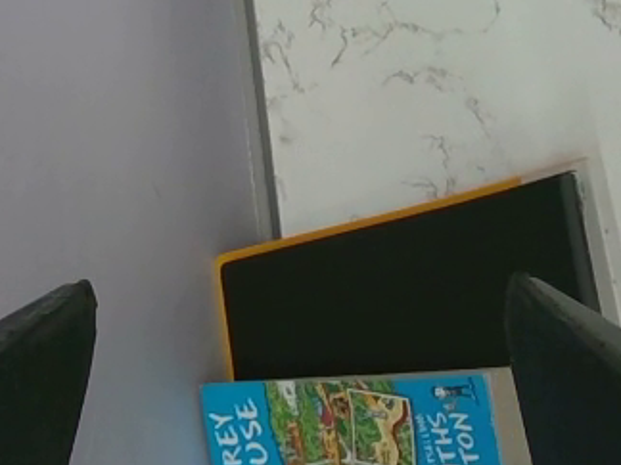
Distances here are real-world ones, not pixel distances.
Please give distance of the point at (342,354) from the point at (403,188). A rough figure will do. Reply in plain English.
The direct distance between the point at (342,354) and the point at (403,188) works out to 10cm.

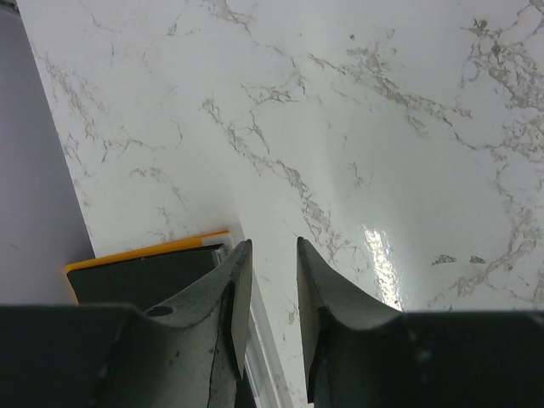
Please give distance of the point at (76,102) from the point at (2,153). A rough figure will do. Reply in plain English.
The direct distance between the point at (76,102) and the point at (2,153) works out to 11cm.

